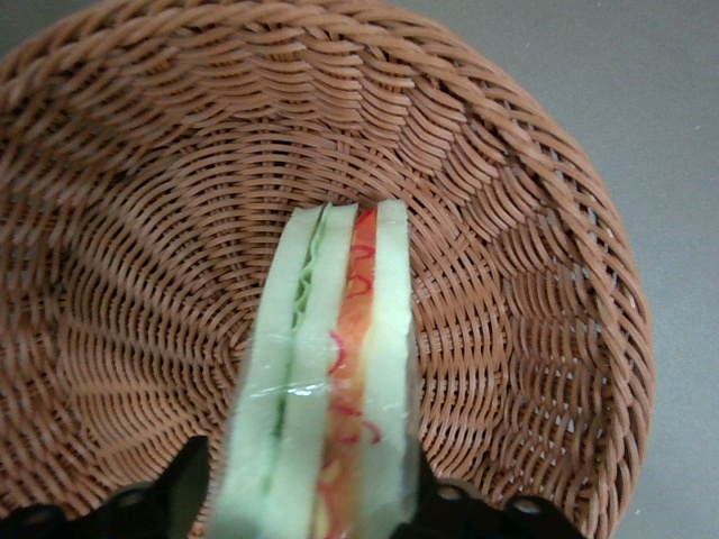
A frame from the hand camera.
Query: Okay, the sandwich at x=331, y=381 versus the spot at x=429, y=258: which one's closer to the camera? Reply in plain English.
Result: For the sandwich at x=331, y=381 versus the spot at x=429, y=258, closer to the camera is the sandwich at x=331, y=381.
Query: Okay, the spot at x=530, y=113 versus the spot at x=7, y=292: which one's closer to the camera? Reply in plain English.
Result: For the spot at x=530, y=113 versus the spot at x=7, y=292, closer to the camera is the spot at x=530, y=113.
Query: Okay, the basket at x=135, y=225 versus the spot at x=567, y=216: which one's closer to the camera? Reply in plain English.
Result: For the basket at x=135, y=225 versus the spot at x=567, y=216, closer to the camera is the spot at x=567, y=216.
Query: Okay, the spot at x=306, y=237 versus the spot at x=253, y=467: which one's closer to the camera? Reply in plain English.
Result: For the spot at x=306, y=237 versus the spot at x=253, y=467, closer to the camera is the spot at x=253, y=467.
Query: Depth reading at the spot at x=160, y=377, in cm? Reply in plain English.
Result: Along the camera's viewing axis, the spot at x=160, y=377 is 21.7 centimeters out.
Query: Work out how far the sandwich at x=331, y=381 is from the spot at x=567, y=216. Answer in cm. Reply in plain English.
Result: The 3D distance between the sandwich at x=331, y=381 and the spot at x=567, y=216 comes to 10.4 centimeters.
